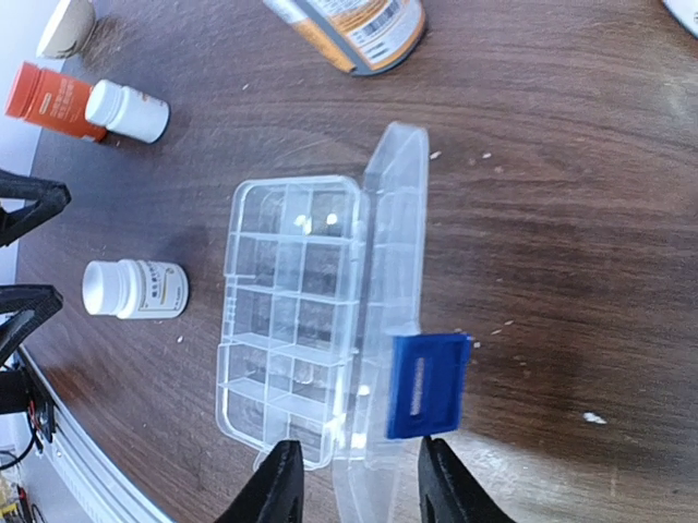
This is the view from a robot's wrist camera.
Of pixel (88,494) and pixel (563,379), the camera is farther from pixel (88,494).
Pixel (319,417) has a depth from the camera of 158 millimetres.
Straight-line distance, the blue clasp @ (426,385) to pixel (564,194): 94 millimetres.
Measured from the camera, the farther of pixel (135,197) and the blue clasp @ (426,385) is pixel (135,197).
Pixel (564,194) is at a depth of 125 millimetres.
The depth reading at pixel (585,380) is 115 millimetres.
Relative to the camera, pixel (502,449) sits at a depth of 126 millimetres.
